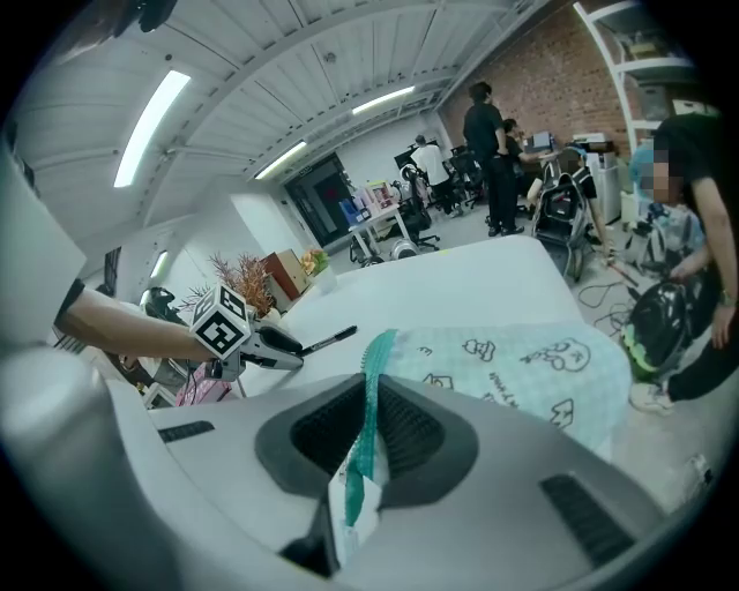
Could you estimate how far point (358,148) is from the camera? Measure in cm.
That's 371.3cm.
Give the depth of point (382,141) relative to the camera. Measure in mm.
Around 3617mm.
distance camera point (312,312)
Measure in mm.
Approximately 482mm.
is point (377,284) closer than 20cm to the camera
no
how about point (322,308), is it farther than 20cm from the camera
yes
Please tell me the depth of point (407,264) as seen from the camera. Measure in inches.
Approximately 17.6in.
